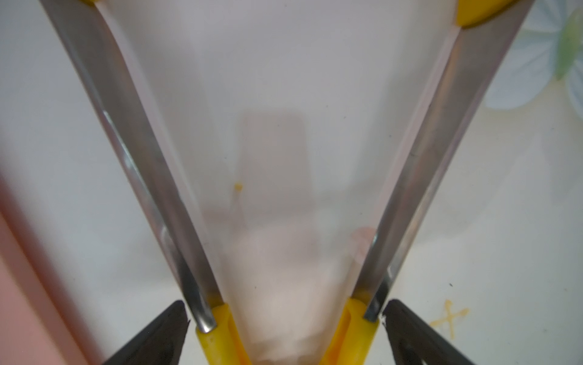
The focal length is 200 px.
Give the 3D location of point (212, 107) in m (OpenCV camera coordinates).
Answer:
(-0.035, -0.037, 0.096)

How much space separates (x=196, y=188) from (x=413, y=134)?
11.4 cm

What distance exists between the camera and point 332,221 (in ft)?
0.361

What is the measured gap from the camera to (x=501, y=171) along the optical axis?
0.113 metres

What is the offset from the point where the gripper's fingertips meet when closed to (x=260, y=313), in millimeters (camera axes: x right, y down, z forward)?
(-15, 13, 20)

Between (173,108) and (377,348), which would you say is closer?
(173,108)

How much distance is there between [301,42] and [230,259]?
106mm

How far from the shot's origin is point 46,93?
0.090m

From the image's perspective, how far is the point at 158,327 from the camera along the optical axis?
0.247 ft

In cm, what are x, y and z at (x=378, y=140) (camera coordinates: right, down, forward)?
(4.8, -2.4, 10.5)

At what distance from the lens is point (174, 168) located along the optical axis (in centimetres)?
9.9

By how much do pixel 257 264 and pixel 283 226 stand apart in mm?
24

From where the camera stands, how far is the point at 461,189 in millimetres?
113

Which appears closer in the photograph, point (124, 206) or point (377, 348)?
point (124, 206)

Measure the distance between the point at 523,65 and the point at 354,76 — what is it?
8.9 centimetres

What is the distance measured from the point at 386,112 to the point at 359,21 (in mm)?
41

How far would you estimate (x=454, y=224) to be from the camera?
116 millimetres

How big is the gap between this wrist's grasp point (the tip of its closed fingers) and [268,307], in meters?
0.024

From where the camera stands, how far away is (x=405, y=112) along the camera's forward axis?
0.104 metres

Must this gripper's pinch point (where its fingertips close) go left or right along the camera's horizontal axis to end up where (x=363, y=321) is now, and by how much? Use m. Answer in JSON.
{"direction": "right", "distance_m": 0.036}

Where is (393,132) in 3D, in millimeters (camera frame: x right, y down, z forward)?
(55, -28, 105)

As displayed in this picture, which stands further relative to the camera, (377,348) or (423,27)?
(377,348)

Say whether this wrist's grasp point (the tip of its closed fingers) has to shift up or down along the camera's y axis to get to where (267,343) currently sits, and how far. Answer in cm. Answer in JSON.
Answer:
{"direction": "down", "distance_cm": 3.2}

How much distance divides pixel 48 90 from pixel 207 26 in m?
0.075

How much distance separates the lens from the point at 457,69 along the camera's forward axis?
9.8cm
